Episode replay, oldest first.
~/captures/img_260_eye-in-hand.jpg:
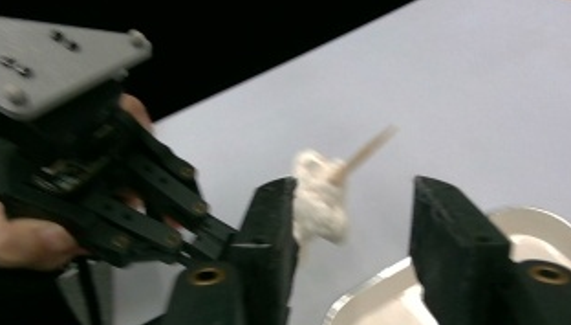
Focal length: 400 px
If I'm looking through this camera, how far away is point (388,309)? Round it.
~22 cm
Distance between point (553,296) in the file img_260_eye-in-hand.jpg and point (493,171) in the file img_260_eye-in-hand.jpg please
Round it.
~24 cm
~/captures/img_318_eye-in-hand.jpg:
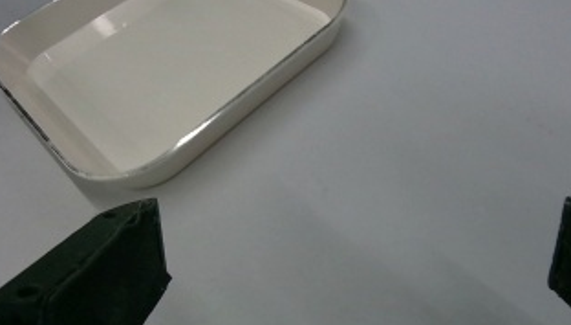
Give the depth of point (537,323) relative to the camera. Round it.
~11 cm
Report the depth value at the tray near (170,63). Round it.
~21 cm
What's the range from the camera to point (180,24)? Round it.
~23 cm
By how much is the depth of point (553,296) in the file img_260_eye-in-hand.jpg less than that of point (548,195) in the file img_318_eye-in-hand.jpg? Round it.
7 cm
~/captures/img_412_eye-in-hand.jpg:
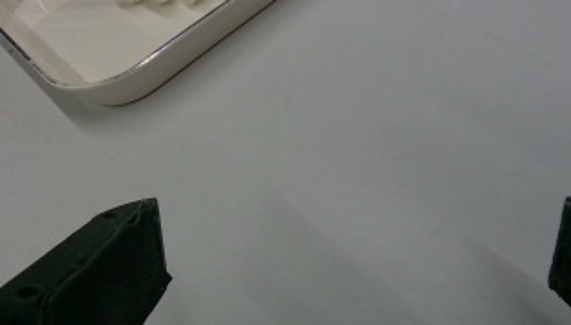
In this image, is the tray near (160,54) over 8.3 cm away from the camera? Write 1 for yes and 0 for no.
1
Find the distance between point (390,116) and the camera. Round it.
~15 cm
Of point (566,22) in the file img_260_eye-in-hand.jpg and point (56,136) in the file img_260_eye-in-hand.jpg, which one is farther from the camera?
point (566,22) in the file img_260_eye-in-hand.jpg
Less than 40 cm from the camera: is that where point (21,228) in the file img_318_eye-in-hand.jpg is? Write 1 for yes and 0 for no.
1
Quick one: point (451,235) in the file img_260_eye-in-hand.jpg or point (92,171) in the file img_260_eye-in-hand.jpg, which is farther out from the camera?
point (92,171) in the file img_260_eye-in-hand.jpg
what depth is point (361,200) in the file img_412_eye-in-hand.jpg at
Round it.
~13 cm
